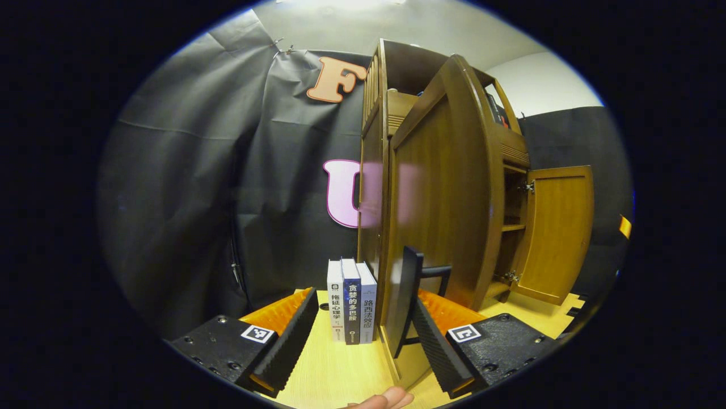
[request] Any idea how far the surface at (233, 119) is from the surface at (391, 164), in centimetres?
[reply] 43.7 cm.
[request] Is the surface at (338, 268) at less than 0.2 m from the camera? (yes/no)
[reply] No.
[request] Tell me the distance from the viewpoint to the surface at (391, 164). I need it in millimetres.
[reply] 327 mm.
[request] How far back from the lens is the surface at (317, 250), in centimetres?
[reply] 62.7 cm.
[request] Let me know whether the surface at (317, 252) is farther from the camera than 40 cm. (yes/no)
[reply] Yes.
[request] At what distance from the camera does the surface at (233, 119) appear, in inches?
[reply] 13.5 in.
